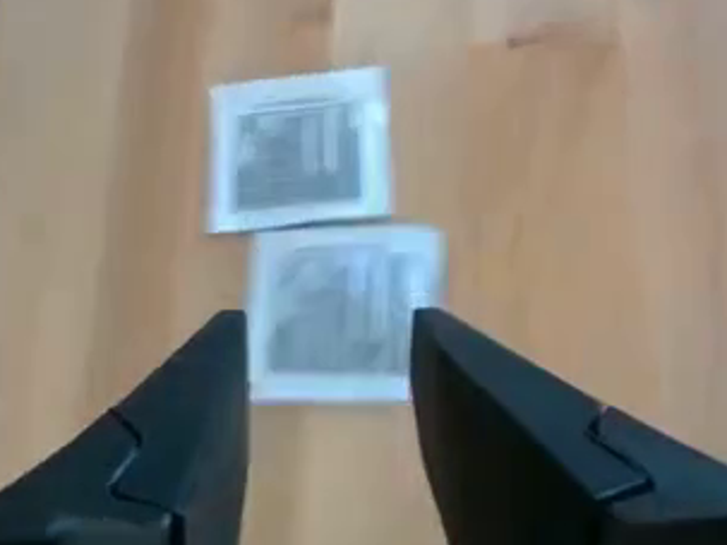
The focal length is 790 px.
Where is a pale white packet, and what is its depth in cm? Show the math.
Pixel: (341, 279)
Edges: (345, 226), (345, 402)
Span in pixels = 402 - 226 = 176 px
Physical span ~ 5.1 cm
Depth = focal length * physical span / span in pixels = 790 * 5.1 / 176 = 22.9 cm
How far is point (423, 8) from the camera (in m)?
0.258
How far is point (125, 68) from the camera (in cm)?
27.9
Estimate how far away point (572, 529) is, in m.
0.064
